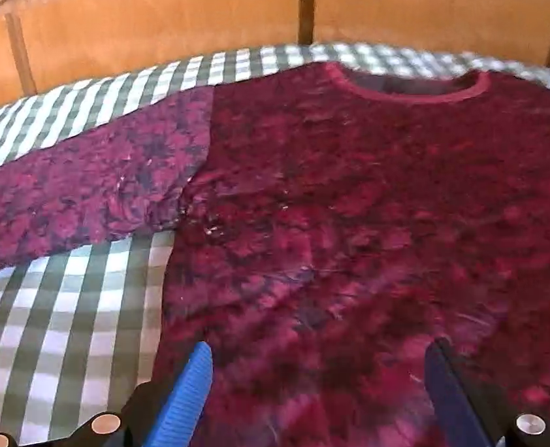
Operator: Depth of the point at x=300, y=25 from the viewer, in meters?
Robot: The point at x=300, y=25 sits 0.471 m from the camera.
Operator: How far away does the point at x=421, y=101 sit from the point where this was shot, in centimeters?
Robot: Along the camera's viewing axis, the point at x=421, y=101 is 32.7 cm out.
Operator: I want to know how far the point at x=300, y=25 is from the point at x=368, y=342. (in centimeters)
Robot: From the point at x=300, y=25 to the point at x=368, y=342 it is 43.2 cm.
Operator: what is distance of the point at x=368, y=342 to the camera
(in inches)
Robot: The camera is separated from the point at x=368, y=342 by 6.4 in.
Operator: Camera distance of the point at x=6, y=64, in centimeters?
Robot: The point at x=6, y=64 lies at roughly 44.6 cm from the camera.
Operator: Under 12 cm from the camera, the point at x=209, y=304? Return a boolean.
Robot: False
